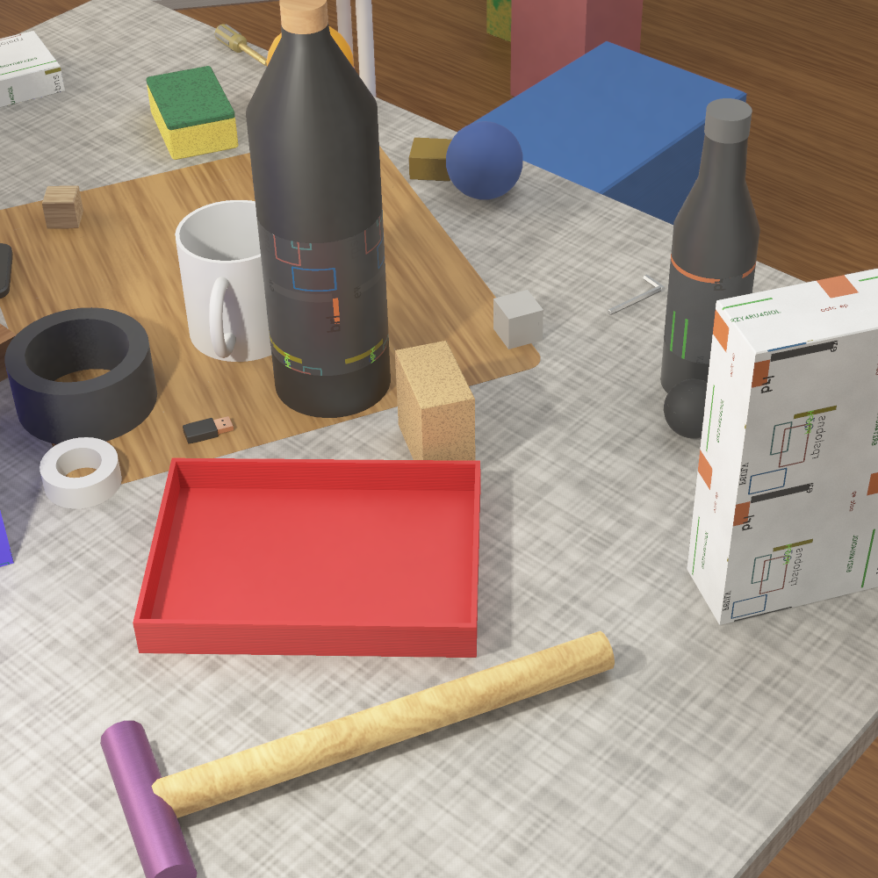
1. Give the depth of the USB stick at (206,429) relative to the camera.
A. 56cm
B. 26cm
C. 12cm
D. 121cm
D
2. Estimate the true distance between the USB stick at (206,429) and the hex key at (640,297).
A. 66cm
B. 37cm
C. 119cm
B
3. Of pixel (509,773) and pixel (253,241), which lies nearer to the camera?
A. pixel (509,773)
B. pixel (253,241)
A
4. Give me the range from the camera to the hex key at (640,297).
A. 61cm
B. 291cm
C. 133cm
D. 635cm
C
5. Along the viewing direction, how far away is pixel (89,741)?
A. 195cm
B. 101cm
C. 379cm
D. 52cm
B
